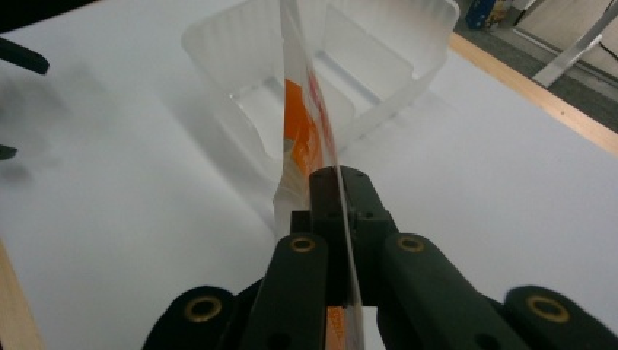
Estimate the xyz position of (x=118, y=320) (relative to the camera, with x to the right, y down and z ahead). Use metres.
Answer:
(-0.144, 0.110, 0.239)

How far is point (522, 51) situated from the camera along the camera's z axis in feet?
4.434

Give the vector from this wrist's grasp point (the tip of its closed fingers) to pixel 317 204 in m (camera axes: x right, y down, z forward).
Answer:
(-0.006, 0.000, -0.025)

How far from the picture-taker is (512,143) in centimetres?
33.1

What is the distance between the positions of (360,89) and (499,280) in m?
0.232

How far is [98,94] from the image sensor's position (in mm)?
345

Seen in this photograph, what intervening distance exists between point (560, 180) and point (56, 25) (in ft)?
1.984

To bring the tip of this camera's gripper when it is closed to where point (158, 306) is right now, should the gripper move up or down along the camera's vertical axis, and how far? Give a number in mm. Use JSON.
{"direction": "down", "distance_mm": 94}

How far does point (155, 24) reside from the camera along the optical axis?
404mm

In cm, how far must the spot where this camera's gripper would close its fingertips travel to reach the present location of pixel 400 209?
19.4

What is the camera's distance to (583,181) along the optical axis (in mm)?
311

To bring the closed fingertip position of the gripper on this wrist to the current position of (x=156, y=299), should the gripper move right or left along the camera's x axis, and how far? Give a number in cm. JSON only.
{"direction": "left", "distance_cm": 12.7}

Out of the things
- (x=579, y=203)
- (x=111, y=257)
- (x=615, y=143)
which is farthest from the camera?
(x=615, y=143)

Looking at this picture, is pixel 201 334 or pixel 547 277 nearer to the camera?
pixel 201 334

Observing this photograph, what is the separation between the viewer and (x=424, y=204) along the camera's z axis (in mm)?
292

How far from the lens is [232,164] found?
0.307m

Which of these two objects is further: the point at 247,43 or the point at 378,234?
the point at 247,43

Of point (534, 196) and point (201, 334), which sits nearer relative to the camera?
point (201, 334)

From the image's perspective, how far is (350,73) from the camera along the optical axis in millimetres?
369

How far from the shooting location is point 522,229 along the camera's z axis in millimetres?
283

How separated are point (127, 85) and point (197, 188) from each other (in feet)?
0.532

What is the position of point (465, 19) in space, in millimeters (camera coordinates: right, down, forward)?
(723, -714, 1436)

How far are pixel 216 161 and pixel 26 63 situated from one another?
0.203 meters

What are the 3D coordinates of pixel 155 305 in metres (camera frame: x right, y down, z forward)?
(-0.118, 0.101, 0.244)

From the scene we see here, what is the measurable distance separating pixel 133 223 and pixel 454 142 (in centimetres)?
31.9

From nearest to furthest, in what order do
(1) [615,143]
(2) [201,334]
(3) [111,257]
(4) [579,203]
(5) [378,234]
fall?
1. (2) [201,334]
2. (5) [378,234]
3. (3) [111,257]
4. (4) [579,203]
5. (1) [615,143]

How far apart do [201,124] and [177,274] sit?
0.502ft
